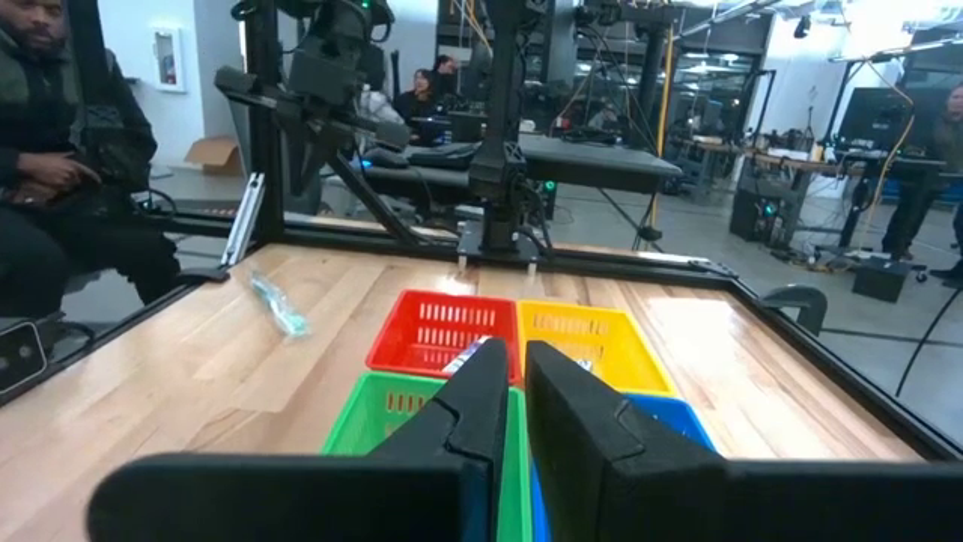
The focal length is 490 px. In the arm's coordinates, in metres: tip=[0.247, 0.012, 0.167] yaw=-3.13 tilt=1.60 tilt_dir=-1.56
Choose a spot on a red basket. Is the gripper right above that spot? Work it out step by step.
Red basket: pixel (437, 322)
Spot straight below the gripper: below the image
Gap right in the image ≈ -0.037 m
Gap up in the image ≈ 0.349 m
Image right, in the arm's axes = (cos(yaw), sin(yaw)) = (cos(-3.13), sin(-3.13)) = (-1.000, -0.012)
Image up, in the arm's axes = (-sin(yaw), cos(yaw)) = (0.012, -1.000)
Move = gap right × image right + gap up × image up = -0.037 × (-1.000, -0.012) + 0.349 × (0.012, -1.000) = (0.041, -0.349) m
Target = tip + move = (0.247, 0.012) + (0.041, -0.349) = (0.288, -0.337) m
Length of the move = √(0.041² + (-0.349)²) = 0.351 m
Lined up (within 0.02 m)? 0.351 ≥ 0.02, so no
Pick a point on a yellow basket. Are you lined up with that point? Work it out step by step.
Yellow basket: pixel (593, 333)
Spot straight below the gripper: below the image
Gap right in the image ≈ 0.120 m
Gap up in the image ≈ 0.346 m
Image right, in the arm's axes = (cos(yaw), sin(yaw)) = (cos(-3.13), sin(-3.13)) = (-1.000, -0.012)
Image up, in the arm's axes = (-sin(yaw), cos(yaw)) = (0.012, -1.000)
Move = gap right × image right + gap up × image up = 0.120 × (-1.000, -0.012) + 0.346 × (0.012, -1.000) = (-0.116, -0.347) m
Target = tip + move = (0.247, 0.012) + (-0.116, -0.347) = (0.131, -0.335) m
Length of the move = √((-0.116)² + (-0.347)²) = 0.366 m
Lined up (within 0.02 m)? 0.366 ≥ 0.02, so no
